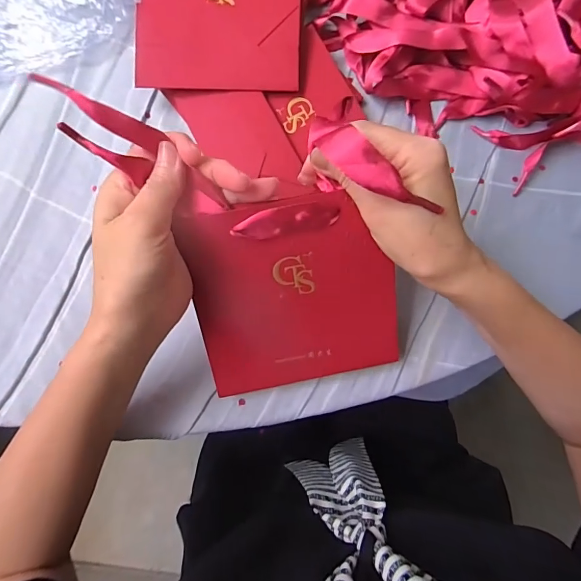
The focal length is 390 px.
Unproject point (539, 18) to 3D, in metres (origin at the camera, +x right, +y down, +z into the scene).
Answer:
(0.204, -0.222, 0.320)

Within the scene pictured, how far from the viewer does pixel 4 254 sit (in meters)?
0.330

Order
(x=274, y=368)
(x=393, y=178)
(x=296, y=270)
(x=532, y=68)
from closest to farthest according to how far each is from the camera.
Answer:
(x=393, y=178) → (x=296, y=270) → (x=274, y=368) → (x=532, y=68)

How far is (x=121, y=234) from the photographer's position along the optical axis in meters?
0.209

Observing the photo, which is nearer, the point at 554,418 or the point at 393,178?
the point at 393,178

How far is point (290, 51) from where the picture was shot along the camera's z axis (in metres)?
0.333

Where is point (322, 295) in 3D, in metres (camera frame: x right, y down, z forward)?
(0.022, 0.003, 0.273)

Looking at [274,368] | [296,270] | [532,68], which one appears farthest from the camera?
[532,68]

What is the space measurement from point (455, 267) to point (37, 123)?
373 mm

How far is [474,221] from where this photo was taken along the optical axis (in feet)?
1.119

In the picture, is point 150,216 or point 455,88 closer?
point 150,216

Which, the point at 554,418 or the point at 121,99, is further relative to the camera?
the point at 121,99

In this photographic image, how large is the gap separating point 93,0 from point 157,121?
0.119 m

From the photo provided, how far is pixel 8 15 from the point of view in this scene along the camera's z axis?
36.6cm

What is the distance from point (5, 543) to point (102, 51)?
402 mm

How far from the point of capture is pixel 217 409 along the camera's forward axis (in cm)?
30.7

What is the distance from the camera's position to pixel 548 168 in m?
0.352

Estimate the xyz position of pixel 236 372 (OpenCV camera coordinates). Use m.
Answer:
(-0.040, 0.061, 0.290)

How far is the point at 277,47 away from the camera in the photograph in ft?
1.098

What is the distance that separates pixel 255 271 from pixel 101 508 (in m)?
1.098

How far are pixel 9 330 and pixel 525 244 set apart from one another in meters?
0.437

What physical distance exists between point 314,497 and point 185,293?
0.669ft

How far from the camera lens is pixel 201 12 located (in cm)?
34.1
